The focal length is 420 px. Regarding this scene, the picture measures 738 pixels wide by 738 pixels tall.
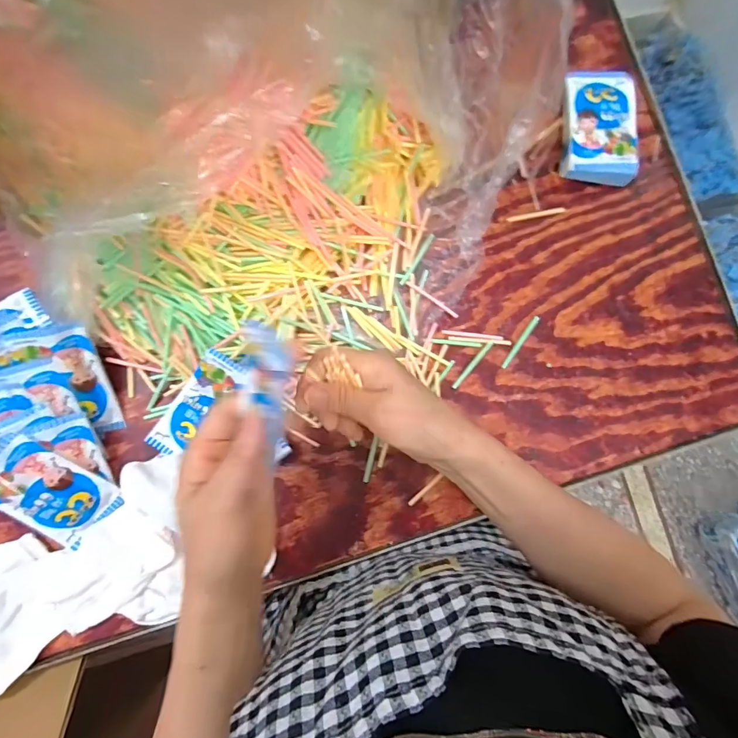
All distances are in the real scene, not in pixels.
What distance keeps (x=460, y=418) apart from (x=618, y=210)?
0.32m

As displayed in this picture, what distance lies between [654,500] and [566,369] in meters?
0.85

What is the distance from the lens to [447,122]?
375 millimetres

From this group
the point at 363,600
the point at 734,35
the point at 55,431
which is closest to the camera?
the point at 363,600

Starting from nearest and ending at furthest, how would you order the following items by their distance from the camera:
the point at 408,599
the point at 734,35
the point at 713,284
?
the point at 408,599
the point at 713,284
the point at 734,35

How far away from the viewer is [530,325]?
1.400 feet

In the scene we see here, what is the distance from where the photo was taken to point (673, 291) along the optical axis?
44.2cm

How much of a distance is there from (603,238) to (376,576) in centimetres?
39.7

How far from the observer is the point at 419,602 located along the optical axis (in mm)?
248

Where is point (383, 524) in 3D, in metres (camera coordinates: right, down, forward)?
(0.014, 0.147, 0.401)

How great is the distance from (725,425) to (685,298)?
136mm

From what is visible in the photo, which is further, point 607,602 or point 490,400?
point 490,400

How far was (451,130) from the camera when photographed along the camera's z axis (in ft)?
1.25

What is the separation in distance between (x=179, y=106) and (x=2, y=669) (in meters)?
0.48

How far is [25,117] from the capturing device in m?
0.32

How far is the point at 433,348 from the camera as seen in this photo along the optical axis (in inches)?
16.54

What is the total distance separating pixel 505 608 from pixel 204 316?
0.33 meters

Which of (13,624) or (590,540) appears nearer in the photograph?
(590,540)

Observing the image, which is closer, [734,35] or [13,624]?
[13,624]

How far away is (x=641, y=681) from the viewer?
7.69 inches

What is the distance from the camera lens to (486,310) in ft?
1.40

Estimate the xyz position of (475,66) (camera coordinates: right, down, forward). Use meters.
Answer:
(0.083, -0.235, 0.331)

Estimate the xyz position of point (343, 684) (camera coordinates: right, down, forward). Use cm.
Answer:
(-1.3, 16.2, 21.6)
